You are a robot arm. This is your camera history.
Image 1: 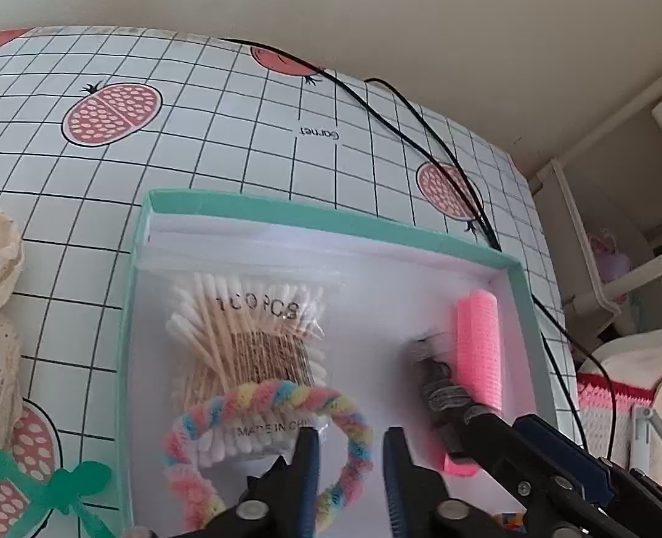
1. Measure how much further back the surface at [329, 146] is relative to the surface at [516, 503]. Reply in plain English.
That's about 0.080m.
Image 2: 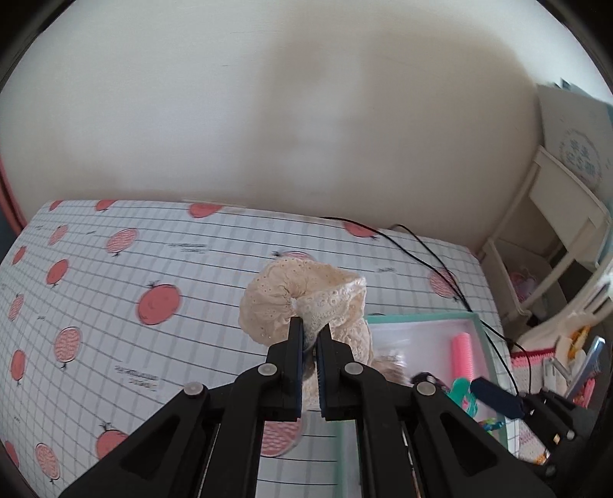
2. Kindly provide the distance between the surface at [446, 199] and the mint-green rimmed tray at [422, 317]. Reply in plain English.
Just about 0.291m.
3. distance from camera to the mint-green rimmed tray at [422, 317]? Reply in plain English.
The camera is 0.276m from the mint-green rimmed tray at [422, 317].
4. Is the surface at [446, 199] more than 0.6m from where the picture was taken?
no
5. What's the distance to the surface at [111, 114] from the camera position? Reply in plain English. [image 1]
Estimated at 0.202m.
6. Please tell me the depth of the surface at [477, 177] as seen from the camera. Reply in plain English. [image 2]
About 0.367m.
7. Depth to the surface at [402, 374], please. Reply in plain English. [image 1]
Roughly 0.190m.
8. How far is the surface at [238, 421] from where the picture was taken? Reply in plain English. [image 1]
It's 0.118m away.
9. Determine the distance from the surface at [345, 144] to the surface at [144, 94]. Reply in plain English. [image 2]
Roughly 0.421m in a straight line.
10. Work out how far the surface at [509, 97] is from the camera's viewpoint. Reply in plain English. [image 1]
About 0.383m.
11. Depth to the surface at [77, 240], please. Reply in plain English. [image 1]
Somewhere near 0.159m.
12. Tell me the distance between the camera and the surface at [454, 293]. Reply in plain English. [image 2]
About 0.339m.
